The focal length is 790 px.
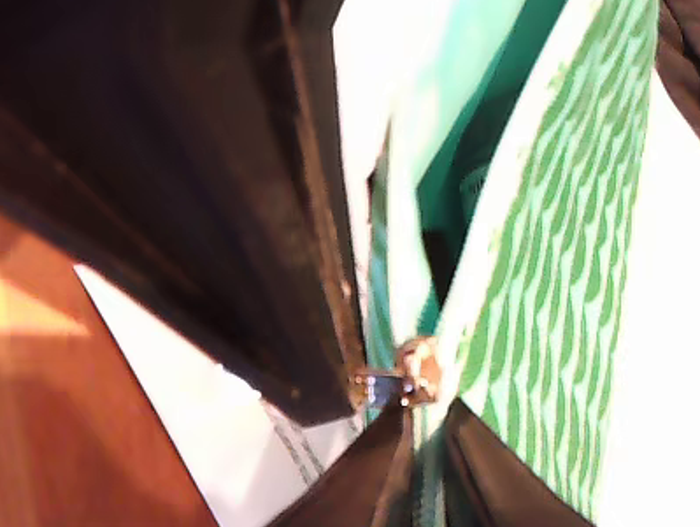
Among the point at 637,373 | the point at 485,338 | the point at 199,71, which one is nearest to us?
the point at 199,71

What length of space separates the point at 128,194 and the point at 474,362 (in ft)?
0.203

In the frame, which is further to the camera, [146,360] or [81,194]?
[146,360]

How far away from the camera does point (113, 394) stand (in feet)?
0.766

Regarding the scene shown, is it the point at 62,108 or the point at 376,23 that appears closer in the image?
the point at 62,108

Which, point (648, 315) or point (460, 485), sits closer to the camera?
point (460, 485)

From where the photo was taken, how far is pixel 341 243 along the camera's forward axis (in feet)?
0.408

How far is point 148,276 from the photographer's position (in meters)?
0.118

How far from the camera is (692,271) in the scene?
0.307 meters

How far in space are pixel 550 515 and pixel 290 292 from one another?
0.045m

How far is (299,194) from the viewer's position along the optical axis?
0.383 feet

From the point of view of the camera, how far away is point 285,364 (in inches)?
4.74

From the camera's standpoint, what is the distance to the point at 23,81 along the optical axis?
0.106 m

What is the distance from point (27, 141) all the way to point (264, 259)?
1.43 inches

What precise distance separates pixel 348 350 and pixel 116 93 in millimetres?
50

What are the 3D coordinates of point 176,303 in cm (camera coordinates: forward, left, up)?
(11.9, 2.5, -0.6)

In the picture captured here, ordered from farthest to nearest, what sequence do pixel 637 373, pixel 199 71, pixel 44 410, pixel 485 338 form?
pixel 637 373 > pixel 44 410 > pixel 485 338 > pixel 199 71

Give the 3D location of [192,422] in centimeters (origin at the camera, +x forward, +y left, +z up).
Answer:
(23.6, 4.6, -4.6)

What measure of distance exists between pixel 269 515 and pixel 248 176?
0.155 metres

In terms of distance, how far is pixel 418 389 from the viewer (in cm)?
11.9

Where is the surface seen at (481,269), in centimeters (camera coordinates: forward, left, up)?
(13.0, -2.2, -0.1)

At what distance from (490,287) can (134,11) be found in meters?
0.073

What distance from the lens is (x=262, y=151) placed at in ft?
0.358
